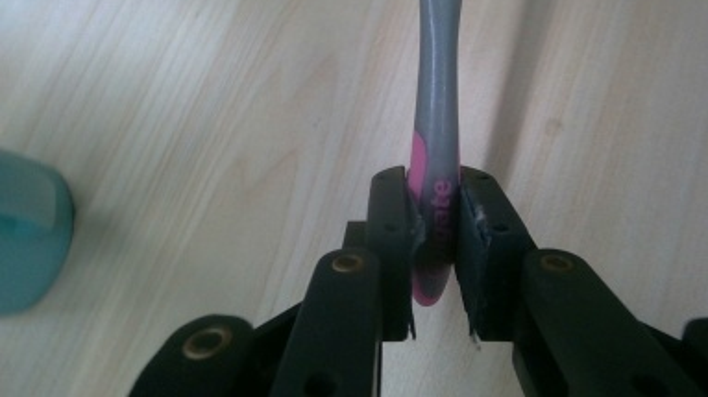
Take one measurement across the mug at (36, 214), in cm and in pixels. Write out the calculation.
Real size ≈ 5.7 cm
Edges: (36, 163), (36, 301)
Apparent size = 301 − 163 = 138 px
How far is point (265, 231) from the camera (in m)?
0.15
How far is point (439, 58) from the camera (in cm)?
8.1
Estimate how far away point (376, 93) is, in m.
0.15
